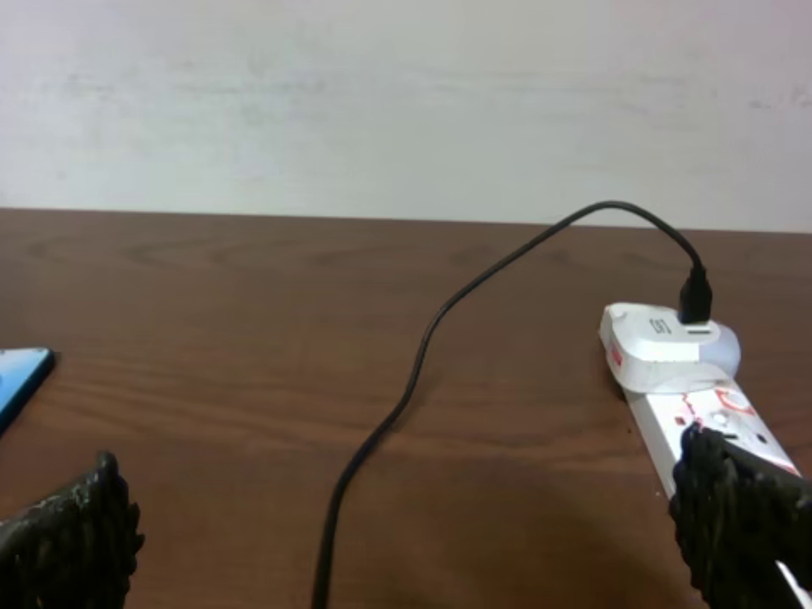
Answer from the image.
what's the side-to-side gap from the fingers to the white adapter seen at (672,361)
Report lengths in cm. right 16.1
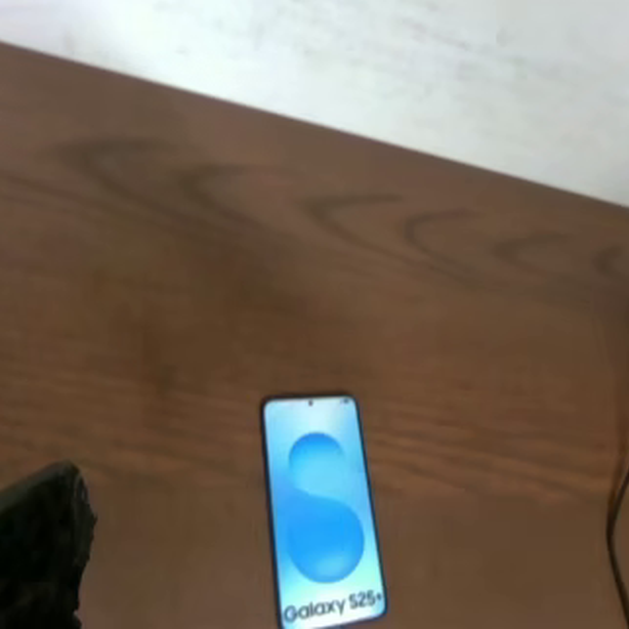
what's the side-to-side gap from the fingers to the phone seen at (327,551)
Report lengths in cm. left 5.5
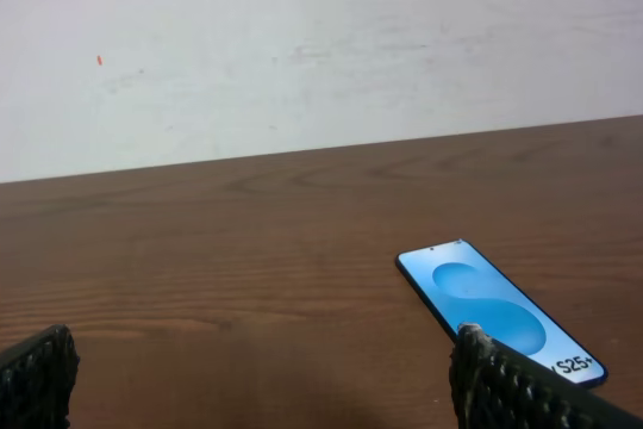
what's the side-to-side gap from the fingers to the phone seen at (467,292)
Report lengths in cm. right 16.1
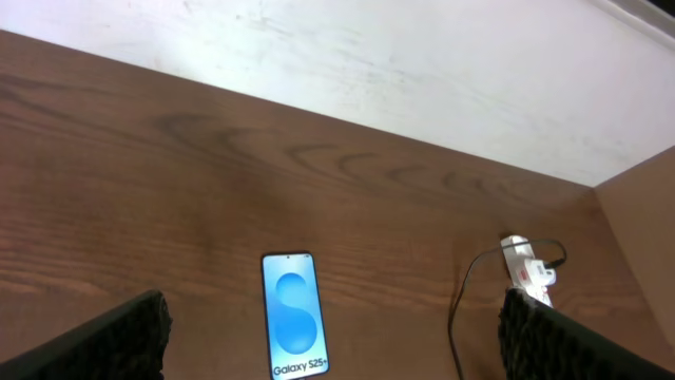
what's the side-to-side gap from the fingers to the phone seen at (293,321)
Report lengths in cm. left 6.0
